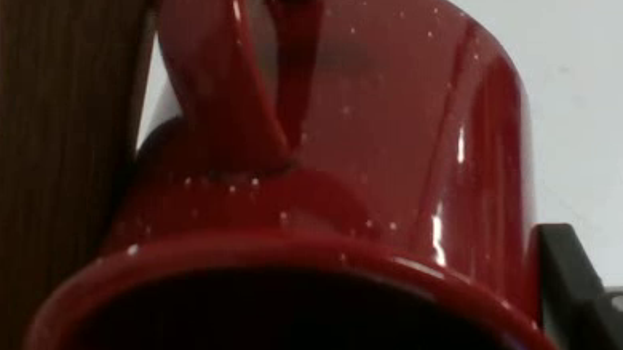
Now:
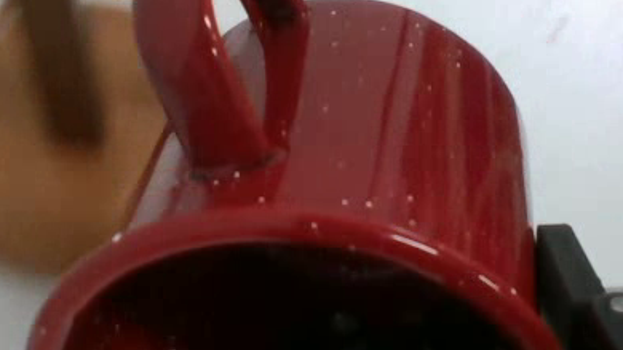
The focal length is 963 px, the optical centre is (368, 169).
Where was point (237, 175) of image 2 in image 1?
moved
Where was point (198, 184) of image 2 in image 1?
moved
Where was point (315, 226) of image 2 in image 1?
moved
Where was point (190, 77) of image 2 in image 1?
moved
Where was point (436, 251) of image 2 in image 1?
moved
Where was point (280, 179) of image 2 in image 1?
moved
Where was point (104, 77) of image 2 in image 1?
hidden
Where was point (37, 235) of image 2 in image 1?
out of view
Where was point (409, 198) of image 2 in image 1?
moved
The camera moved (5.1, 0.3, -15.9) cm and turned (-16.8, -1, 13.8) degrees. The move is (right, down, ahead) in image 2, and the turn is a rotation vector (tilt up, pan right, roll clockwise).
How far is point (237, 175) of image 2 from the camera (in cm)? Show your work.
In image 1: it moved, so can't triangulate
Depth ~ 14.3 cm
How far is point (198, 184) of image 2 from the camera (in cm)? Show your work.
In image 1: it moved, so can't triangulate
Depth ~ 14.3 cm
